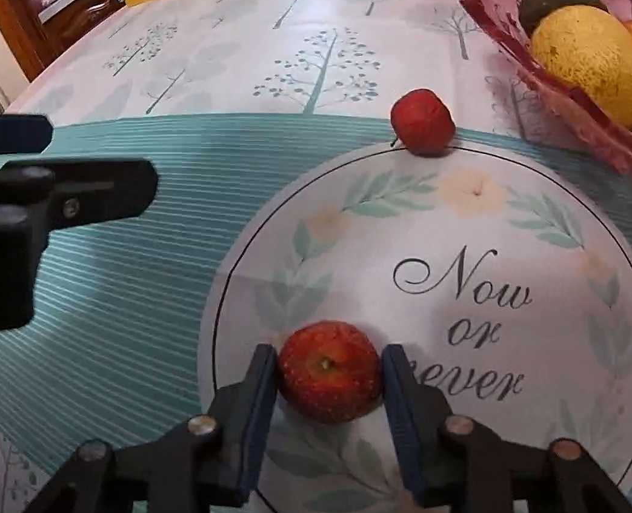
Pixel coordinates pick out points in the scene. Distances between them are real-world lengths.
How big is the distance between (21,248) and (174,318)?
0.11m

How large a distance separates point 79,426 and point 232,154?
6.34 inches

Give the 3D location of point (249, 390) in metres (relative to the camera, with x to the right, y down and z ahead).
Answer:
(-0.018, 0.036, 0.095)

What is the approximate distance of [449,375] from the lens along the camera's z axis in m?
0.12

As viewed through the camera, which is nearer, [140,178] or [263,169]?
[140,178]

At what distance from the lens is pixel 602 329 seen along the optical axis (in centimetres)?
11.8

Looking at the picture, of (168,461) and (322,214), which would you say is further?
(322,214)

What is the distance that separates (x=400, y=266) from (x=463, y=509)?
0.341 feet

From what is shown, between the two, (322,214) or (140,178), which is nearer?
(140,178)

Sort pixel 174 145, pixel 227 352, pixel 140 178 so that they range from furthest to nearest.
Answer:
pixel 174 145 → pixel 227 352 → pixel 140 178

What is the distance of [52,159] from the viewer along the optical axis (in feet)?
0.24

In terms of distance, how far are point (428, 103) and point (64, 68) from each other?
0.49 meters

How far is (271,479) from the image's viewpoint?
0.11m

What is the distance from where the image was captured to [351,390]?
10.3 centimetres

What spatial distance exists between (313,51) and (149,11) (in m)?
0.36

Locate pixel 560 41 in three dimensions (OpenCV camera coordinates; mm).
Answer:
(107, -96, 116)

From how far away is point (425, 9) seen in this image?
0.934 feet

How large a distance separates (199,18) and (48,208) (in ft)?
1.29

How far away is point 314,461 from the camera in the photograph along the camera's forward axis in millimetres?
113

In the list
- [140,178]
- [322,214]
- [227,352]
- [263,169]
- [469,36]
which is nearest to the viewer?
[140,178]

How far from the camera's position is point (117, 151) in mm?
223

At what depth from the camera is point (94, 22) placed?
106.1 cm

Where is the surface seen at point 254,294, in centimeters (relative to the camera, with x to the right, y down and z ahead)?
(-2.5, 1.6, 15.0)
